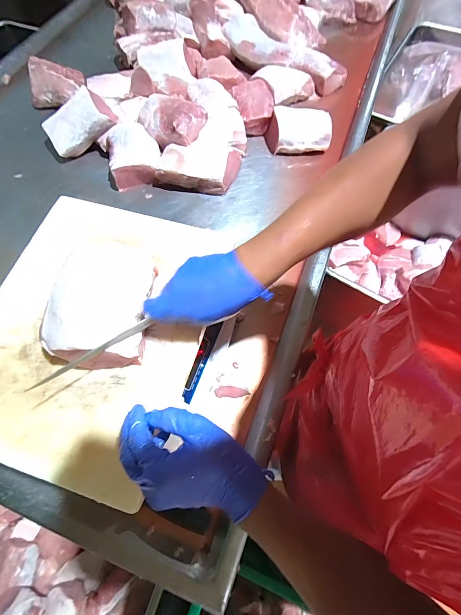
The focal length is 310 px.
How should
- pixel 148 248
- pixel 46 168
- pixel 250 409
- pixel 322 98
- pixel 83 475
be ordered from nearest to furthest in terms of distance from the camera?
pixel 83 475, pixel 148 248, pixel 250 409, pixel 46 168, pixel 322 98

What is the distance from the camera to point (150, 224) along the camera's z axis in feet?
1.608

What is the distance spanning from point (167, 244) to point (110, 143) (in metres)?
0.499

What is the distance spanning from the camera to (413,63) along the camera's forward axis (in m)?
1.278

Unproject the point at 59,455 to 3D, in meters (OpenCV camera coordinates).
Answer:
(-0.198, 0.172, 0.362)

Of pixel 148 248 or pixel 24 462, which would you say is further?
pixel 148 248

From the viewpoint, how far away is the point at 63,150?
0.808 metres

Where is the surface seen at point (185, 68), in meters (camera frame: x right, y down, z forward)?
(-0.130, -0.689, 0.900)

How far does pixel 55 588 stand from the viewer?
2.609 ft

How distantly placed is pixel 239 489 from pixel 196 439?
0.058 meters

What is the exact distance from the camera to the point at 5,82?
101.4cm

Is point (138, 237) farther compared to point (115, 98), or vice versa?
point (115, 98)

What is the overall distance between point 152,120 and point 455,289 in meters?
0.813

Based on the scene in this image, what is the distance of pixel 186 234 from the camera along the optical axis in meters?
0.484

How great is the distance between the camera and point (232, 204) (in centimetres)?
75.5

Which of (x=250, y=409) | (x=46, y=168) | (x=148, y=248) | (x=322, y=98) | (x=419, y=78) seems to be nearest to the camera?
(x=148, y=248)

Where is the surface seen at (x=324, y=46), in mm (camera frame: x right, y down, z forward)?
(301, -838, 1001)

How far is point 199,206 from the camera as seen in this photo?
0.746m

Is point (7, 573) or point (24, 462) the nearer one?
point (24, 462)

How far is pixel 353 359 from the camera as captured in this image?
0.309m

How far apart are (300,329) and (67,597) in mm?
879

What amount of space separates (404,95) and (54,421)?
1.582m

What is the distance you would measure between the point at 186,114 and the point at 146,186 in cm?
19.2
